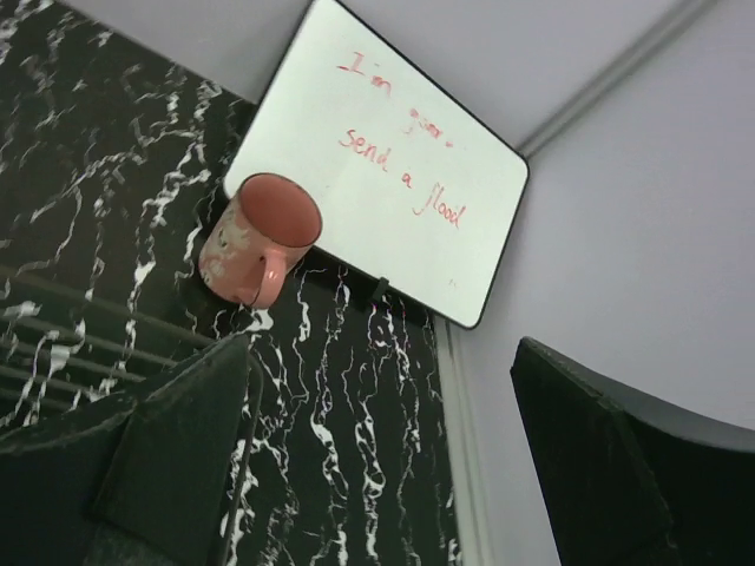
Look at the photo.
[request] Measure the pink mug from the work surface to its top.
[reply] 4.7 in
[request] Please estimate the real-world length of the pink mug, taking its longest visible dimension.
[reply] 5.4 in
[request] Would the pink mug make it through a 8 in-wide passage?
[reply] yes
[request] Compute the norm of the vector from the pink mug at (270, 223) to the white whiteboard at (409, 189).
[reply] 9.3 in
